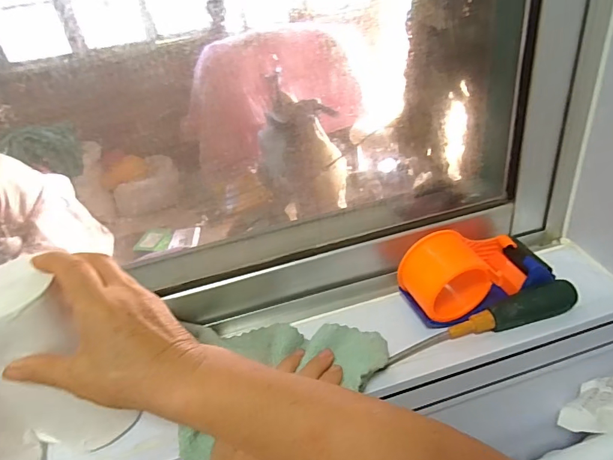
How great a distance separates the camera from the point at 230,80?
2.653 meters

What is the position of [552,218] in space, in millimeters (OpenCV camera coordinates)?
(287, -13, 490)

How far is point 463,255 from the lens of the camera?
1.316 ft

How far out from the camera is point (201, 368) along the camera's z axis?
284mm

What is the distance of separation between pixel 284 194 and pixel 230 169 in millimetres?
480

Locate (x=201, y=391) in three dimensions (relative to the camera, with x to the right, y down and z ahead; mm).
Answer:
(-65, 102, 276)

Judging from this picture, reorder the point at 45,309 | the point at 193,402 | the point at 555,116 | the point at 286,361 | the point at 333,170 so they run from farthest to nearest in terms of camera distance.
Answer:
the point at 333,170
the point at 555,116
the point at 286,361
the point at 45,309
the point at 193,402

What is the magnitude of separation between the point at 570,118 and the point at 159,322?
16.67 inches

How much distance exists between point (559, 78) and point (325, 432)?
37.9 cm

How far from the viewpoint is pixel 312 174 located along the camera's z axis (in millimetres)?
2163

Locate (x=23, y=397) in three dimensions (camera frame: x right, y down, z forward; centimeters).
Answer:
(-23.3, 13.9, 37.3)

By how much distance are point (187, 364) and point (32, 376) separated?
10.5 cm

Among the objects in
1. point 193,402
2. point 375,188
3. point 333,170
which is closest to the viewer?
point 193,402

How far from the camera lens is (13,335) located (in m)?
0.304

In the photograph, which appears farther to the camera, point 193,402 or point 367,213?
point 367,213

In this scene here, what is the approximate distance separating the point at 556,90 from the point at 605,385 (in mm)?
330

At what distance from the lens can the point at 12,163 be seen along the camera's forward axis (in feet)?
5.077

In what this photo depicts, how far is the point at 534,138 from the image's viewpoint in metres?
0.428

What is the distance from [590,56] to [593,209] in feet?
0.517

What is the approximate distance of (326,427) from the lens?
0.854 feet

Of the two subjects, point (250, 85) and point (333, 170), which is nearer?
point (333, 170)

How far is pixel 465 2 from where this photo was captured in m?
0.617
